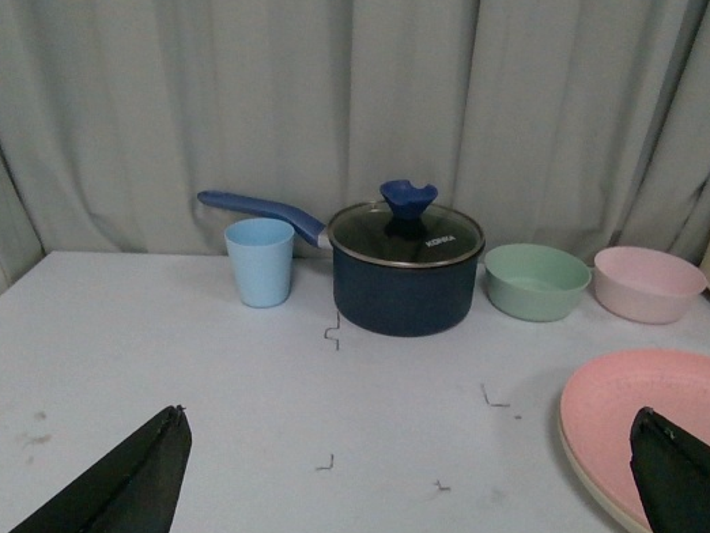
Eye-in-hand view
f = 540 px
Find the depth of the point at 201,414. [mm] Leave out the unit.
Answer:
466
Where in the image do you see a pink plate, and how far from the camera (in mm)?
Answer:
690,405, 469 millimetres
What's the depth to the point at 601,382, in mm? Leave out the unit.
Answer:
475
